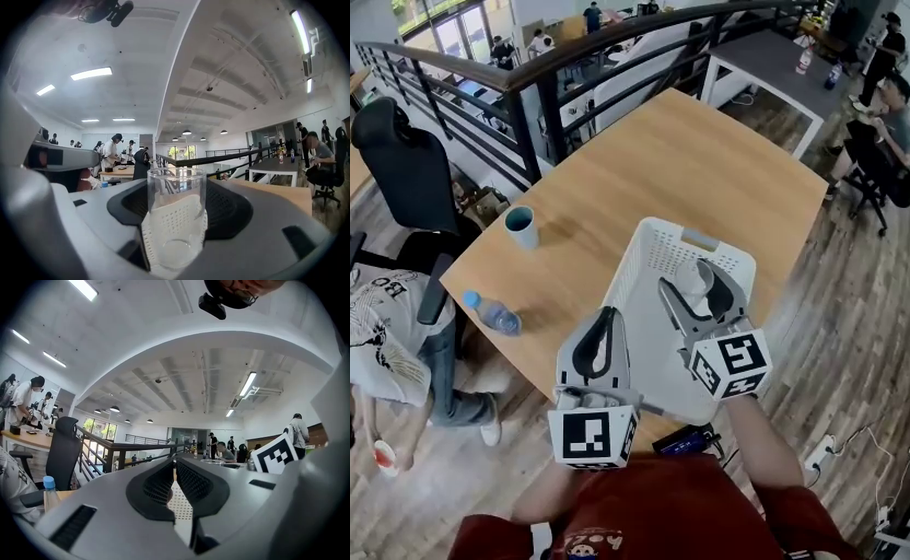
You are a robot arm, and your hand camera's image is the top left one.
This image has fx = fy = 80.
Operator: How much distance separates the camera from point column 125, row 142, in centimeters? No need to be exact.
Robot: 505cm.
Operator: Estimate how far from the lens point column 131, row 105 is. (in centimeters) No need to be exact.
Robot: 408cm.
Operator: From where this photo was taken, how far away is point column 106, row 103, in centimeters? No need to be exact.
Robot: 344cm.
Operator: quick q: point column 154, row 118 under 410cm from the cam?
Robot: Nope.
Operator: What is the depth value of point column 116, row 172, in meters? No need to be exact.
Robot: 1.24m.
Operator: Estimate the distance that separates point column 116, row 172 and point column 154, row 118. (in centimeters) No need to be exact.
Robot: 474cm.
